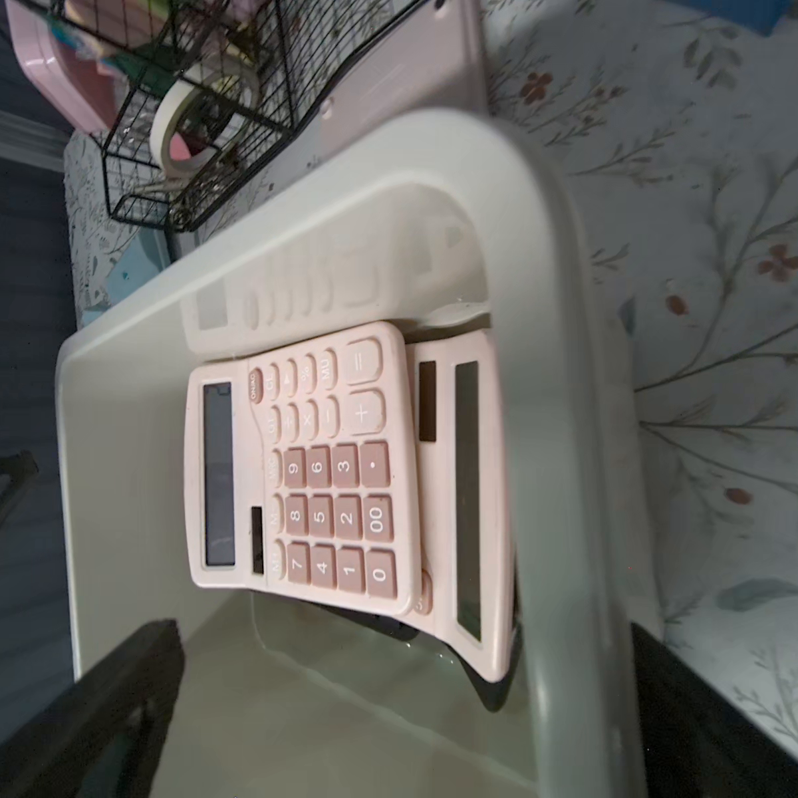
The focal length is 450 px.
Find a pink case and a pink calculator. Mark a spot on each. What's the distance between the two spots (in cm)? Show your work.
Pink case: pixel (65, 78), depth ≈ 30.6 cm
Pink calculator: pixel (344, 480), depth ≈ 18.9 cm
Difference across the image ≈ 31.1 cm
Depth difference = 30.6 - 18.9 = 11.7 cm
Straight-line distance = √(difference across the image² + depth difference²) = √(31.1² + 11.7²) = 33.2 cm
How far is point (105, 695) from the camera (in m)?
0.072
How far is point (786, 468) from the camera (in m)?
0.157
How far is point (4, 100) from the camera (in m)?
0.643
